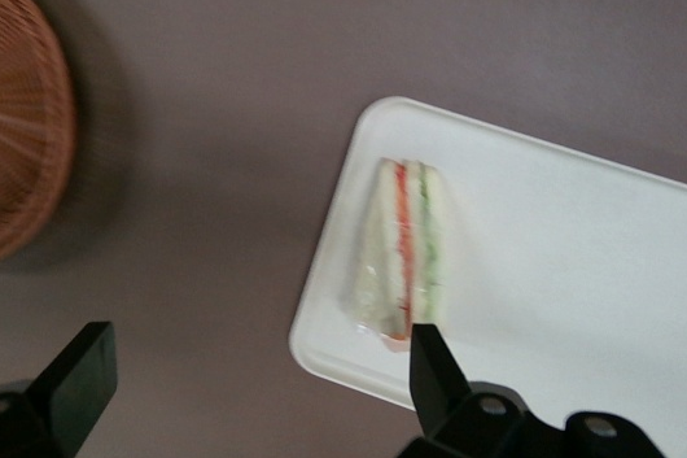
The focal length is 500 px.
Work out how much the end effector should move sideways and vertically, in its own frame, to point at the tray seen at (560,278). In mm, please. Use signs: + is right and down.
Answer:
229, 83
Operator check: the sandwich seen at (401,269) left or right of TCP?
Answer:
right
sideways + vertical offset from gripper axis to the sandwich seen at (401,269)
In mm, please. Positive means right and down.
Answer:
98, 81
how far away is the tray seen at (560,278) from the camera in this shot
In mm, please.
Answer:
421
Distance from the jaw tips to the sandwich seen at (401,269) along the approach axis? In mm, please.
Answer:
264
